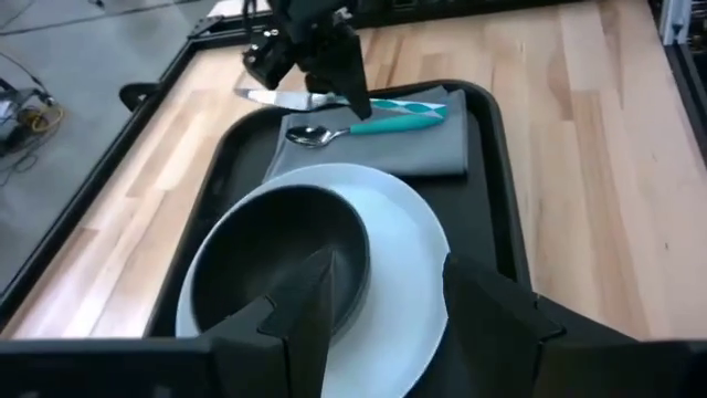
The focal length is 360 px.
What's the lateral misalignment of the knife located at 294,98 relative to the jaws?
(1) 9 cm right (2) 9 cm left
2

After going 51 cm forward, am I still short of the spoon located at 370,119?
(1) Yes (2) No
2

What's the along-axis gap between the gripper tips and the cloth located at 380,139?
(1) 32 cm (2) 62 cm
1

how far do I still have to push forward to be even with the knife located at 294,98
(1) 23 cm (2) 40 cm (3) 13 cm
2

